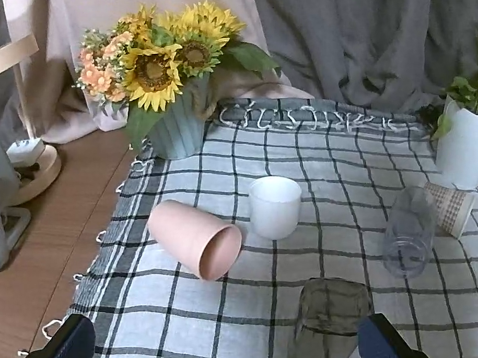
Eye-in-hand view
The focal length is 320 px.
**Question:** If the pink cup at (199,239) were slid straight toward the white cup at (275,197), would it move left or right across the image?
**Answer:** Right

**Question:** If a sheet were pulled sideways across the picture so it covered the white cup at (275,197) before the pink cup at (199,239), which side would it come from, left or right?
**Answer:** Right

